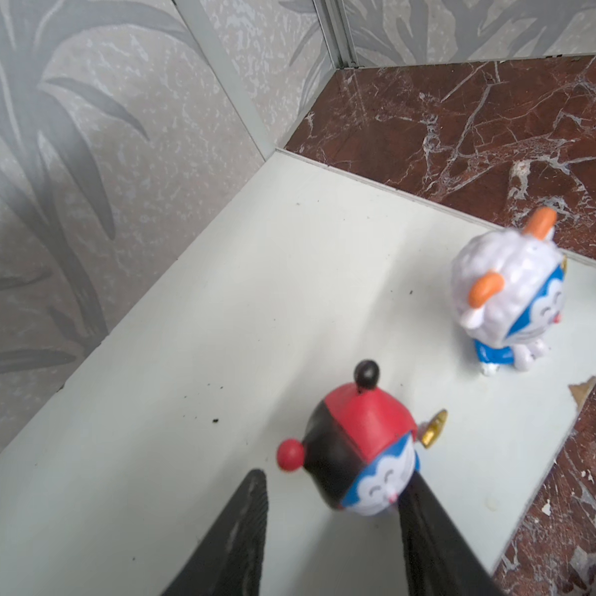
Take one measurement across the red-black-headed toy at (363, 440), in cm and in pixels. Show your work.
Actual size ≈ 2.7 cm
Edges: (318, 405), (411, 477)
Size in the image = √((411 - 318)² + (477 - 405)²) = 118 px
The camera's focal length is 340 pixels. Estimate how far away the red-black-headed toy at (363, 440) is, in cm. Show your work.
Distance = focal length × actual size / size in the image = 340 × 2.7 / 118 = 7.8 cm
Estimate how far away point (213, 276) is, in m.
0.183
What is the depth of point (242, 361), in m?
0.149
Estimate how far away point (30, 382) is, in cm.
35.5
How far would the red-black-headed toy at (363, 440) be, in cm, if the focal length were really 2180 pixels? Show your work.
Distance = focal length × actual size / size in the image = 2180 × 2.7 / 118 = 49.9 cm
